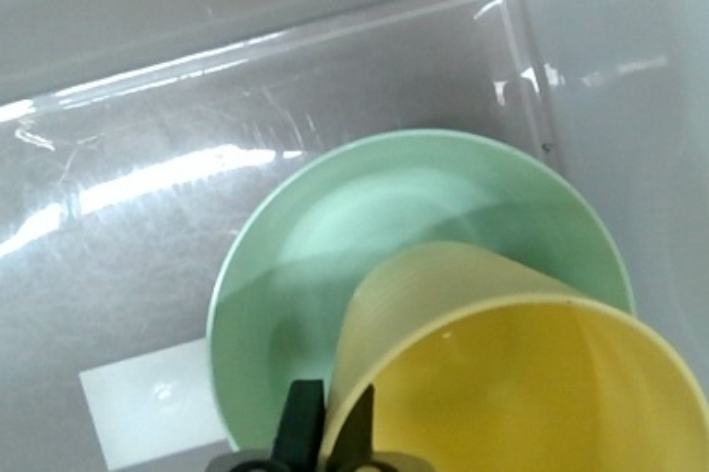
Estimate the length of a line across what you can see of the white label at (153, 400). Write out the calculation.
True size: about 3.6 cm
Edges: (142, 356), (168, 456)
Size in the image = sqrt((168 - 142)^2 + (456 - 356)^2) = 103 px
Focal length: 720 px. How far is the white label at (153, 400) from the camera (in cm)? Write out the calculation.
Depth = focal length * true size / size in the image = 720 * 3.6 / 103 = 25.2 cm
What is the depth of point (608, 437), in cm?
17.0
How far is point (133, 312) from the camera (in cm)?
24.3
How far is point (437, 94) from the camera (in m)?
0.244
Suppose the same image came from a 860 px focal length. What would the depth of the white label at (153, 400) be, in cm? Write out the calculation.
Depth = focal length * true size / size in the image = 860 * 3.6 / 103 = 30.1 cm
